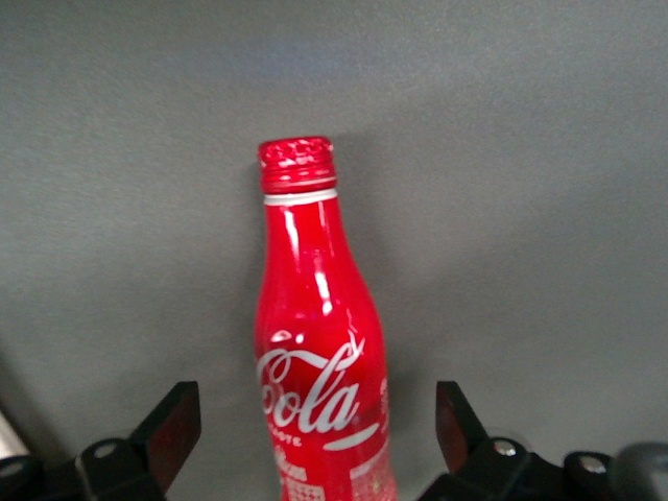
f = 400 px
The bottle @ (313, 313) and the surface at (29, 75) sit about 14.0 cm from each other.
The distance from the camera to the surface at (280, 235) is 13.7 cm.
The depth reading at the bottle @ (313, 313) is 13.3 cm.
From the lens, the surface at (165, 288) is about 17.2 cm away.
